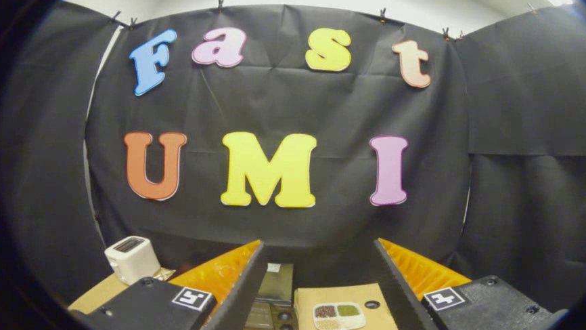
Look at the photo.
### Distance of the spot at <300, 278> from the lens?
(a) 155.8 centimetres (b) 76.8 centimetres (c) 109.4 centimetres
b

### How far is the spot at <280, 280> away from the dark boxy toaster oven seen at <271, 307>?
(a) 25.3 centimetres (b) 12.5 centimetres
b

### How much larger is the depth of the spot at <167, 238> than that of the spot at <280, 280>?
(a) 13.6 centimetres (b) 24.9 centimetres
b

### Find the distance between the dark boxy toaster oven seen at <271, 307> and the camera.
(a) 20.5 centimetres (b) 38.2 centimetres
b

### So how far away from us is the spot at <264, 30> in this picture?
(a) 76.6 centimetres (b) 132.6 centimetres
a

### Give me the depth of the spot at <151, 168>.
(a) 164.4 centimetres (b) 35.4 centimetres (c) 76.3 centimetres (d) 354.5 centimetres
c

